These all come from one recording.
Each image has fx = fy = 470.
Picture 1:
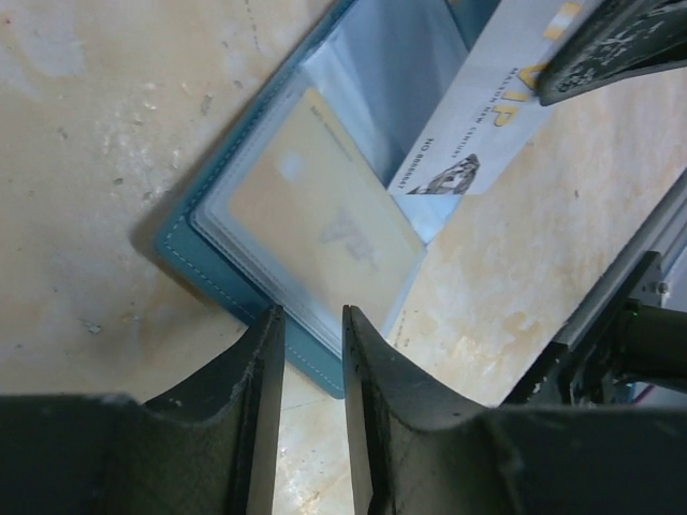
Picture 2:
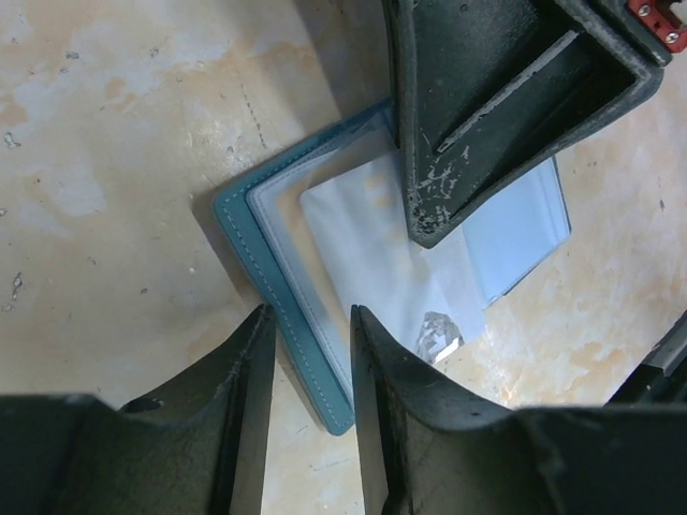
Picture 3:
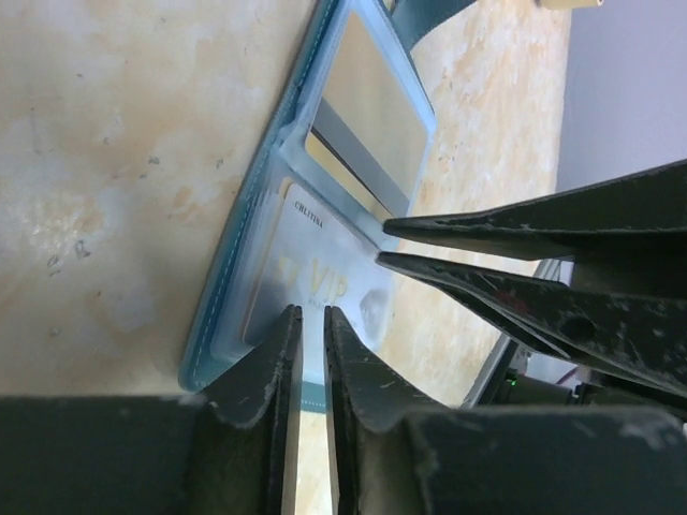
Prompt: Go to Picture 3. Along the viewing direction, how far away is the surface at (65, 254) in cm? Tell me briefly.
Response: Roughly 9.9 cm from the viewpoint.

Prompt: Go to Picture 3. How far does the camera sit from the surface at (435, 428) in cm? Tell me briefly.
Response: Roughly 3.7 cm.

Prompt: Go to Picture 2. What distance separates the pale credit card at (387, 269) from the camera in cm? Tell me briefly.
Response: 17.3 cm.

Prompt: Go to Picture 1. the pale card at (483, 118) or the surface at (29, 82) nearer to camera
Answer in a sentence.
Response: The closer one is the surface at (29, 82).

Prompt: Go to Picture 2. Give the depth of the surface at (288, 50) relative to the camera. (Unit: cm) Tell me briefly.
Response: 15.4 cm, roughly.

